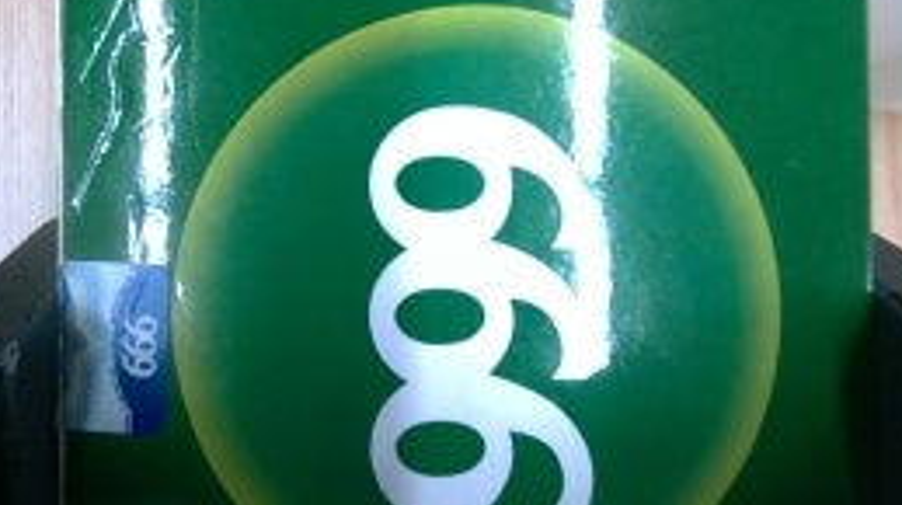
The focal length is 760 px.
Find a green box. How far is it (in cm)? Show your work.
Pixel: (464, 67)
Edges: (64, 228), (868, 228)
Apparent size = 868 - 64 = 804 px
Real size ≈ 7.8 cm
Depth = focal length × real size / apparent size = 760 × 7.8 / 804 = 7.4 cm
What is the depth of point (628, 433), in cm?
7.3
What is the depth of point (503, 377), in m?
0.072
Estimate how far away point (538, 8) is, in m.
0.071
